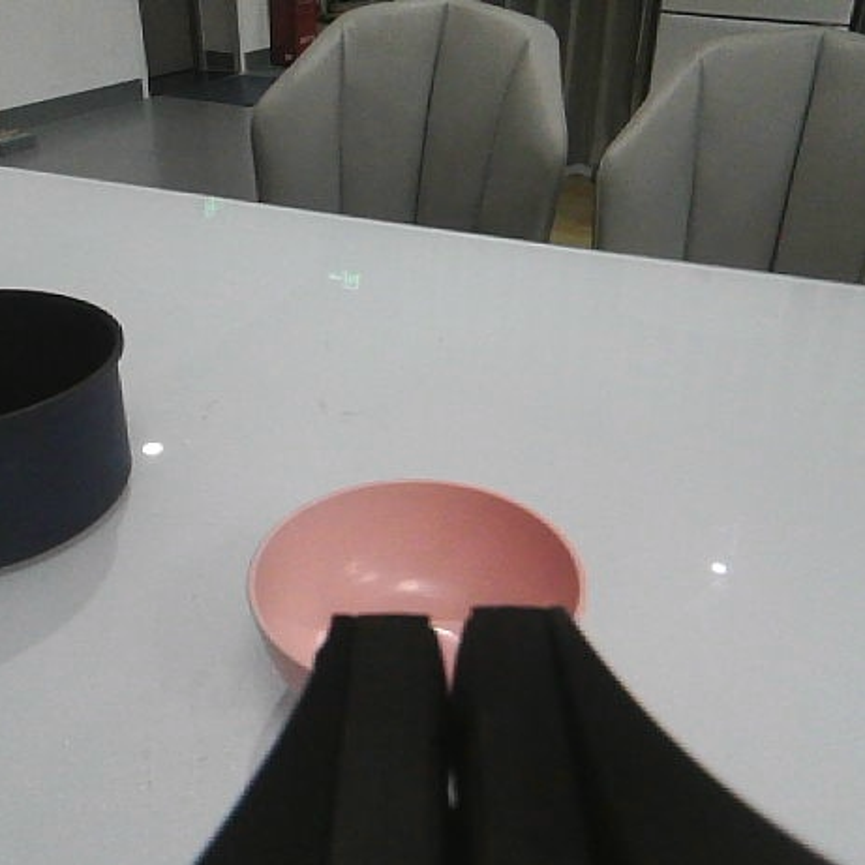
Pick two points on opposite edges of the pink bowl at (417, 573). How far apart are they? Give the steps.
Physical size ≈ 13.2 cm
Opposite edges: (248, 584), (582, 575)
Apparent size = sqrt((582 - 248)^2 + (584 - 575)^2) = 334 px
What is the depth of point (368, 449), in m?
0.556
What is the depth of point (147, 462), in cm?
53.3
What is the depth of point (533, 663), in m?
0.098
